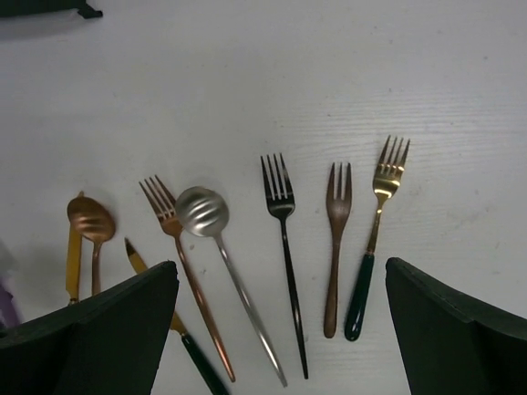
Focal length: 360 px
Counting only the direction the gripper points, the gold knife at 74,252 is ahead of the jaw tips by 0.134m.
The Euclidean distance from the gripper fingertips to the gold fork at 389,170 is 0.211m.
Right now, the brown fork at 339,203 is 0.194m from the gripper tips.
In this image, the gold knife at 74,252 sits on the gripper's left.
